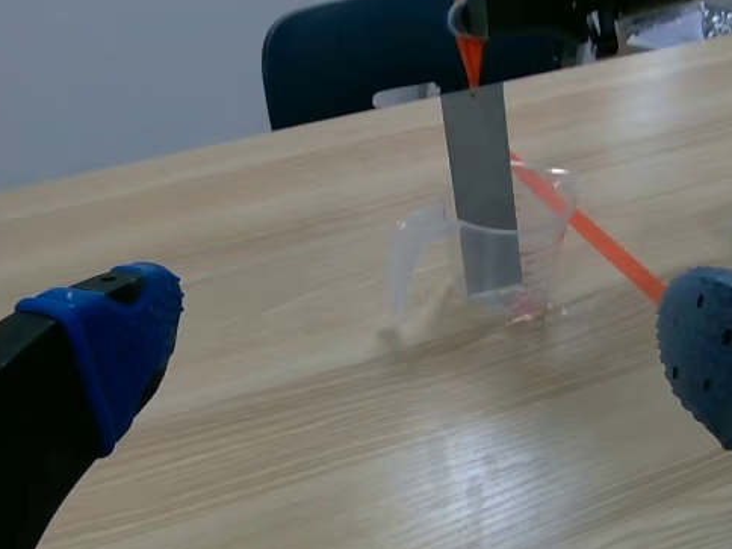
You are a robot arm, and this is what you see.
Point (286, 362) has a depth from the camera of 0.42 m.
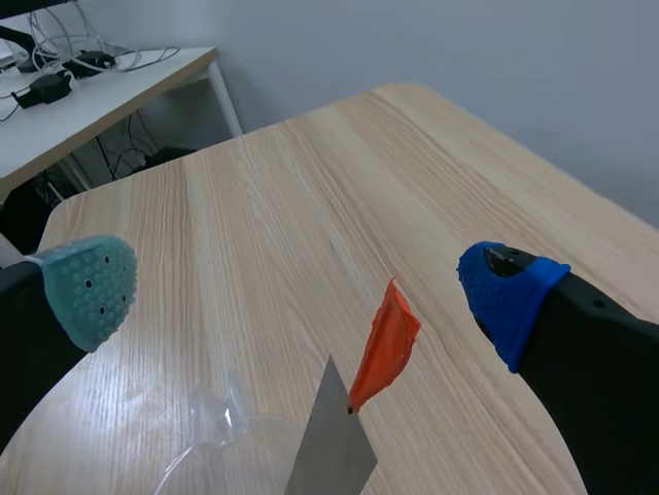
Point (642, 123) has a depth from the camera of 0.69 m.
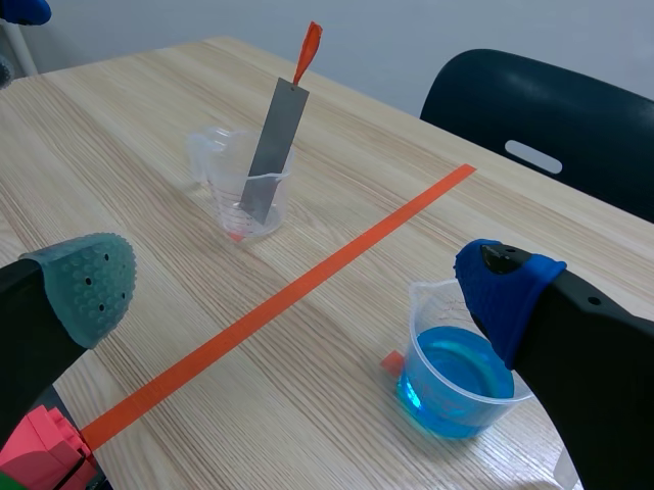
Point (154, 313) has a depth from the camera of 0.35 m.
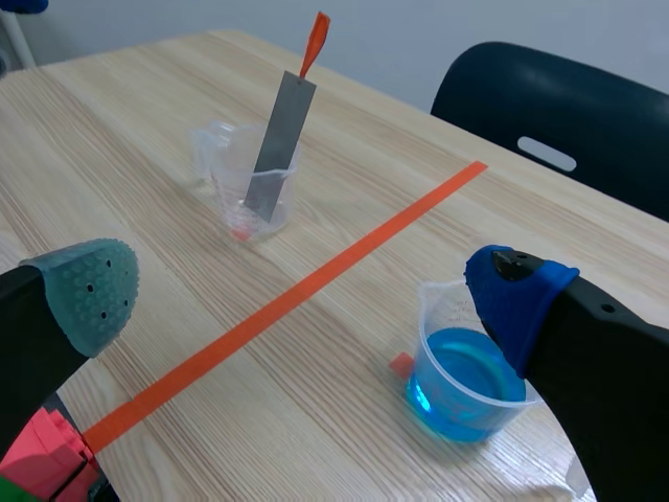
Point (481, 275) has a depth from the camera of 0.11 m.
